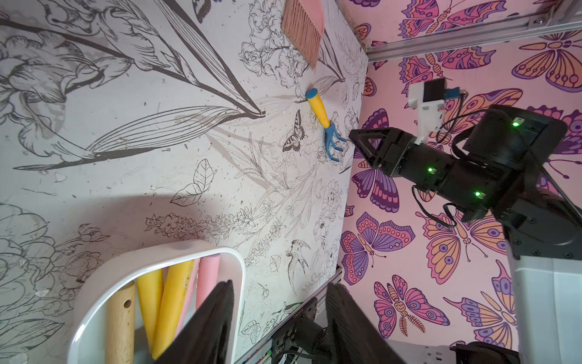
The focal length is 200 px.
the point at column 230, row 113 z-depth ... 0.286 metres
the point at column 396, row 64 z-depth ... 0.651 metres
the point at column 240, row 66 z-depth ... 0.286 metres
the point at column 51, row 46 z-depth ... 0.155 metres
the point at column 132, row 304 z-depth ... 0.202 metres
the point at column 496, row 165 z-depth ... 0.244 metres
